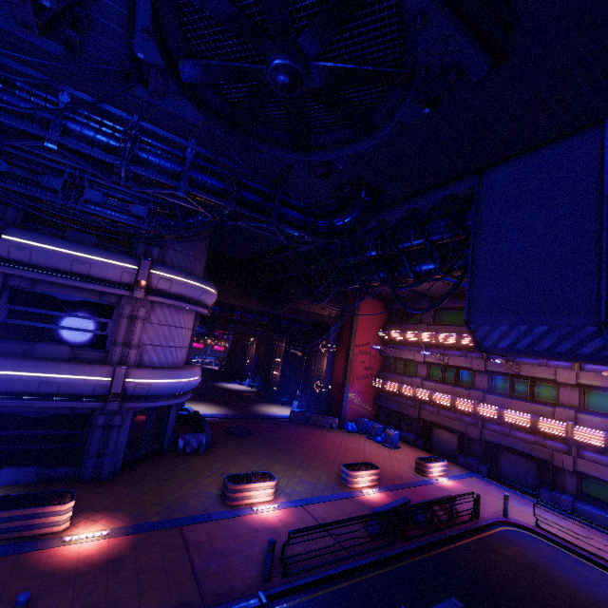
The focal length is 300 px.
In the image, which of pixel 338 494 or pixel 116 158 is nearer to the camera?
pixel 116 158

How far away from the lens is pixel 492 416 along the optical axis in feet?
66.3

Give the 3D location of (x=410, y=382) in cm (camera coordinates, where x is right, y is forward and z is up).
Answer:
(929, 2644, -682)

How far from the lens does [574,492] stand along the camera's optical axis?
16.8 metres

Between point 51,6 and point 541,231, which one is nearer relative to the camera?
point 51,6

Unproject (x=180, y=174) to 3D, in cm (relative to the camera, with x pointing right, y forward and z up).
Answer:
(-303, 748, 319)

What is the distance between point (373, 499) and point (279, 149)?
614 inches

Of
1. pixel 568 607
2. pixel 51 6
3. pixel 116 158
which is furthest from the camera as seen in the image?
pixel 568 607

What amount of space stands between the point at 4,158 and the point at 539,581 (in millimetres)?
22632

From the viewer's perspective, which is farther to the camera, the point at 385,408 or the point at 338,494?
the point at 385,408

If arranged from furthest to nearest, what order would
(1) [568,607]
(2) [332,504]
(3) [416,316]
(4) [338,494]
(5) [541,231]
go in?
(3) [416,316] → (4) [338,494] → (2) [332,504] → (1) [568,607] → (5) [541,231]

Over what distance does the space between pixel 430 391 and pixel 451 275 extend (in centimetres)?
1480

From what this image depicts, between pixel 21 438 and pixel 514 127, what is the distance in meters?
19.2

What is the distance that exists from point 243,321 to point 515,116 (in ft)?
84.9

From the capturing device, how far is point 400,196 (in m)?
11.2

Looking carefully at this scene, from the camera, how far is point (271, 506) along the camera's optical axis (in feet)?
41.0

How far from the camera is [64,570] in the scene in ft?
26.2

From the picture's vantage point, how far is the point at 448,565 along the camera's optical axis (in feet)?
35.8

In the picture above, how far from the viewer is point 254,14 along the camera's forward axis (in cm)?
506

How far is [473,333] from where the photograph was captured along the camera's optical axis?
28.4 feet

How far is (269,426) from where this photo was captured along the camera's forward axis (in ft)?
80.2

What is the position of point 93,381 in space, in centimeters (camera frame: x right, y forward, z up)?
(-831, 1201, -306)

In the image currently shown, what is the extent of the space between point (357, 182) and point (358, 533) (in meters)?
13.0
